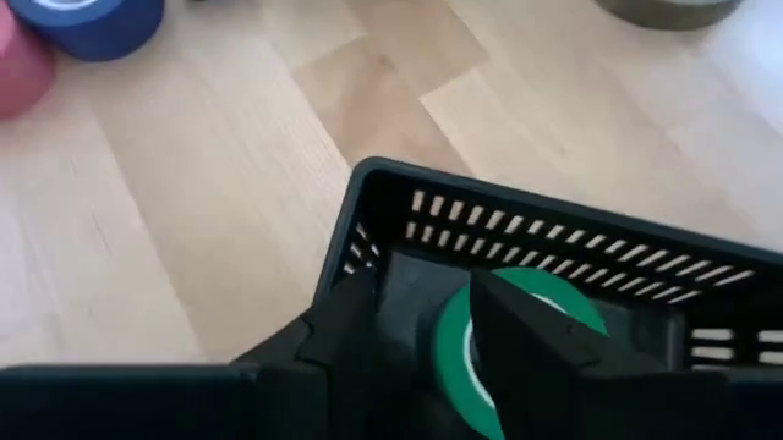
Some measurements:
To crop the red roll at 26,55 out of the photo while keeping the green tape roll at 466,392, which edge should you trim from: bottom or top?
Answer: Top
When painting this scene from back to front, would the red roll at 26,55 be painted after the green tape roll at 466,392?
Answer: No
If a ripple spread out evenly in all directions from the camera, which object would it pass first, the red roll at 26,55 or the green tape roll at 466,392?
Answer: The green tape roll
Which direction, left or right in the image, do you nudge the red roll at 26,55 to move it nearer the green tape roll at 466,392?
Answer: Right
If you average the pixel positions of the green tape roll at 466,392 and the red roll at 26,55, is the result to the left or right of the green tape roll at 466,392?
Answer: Left
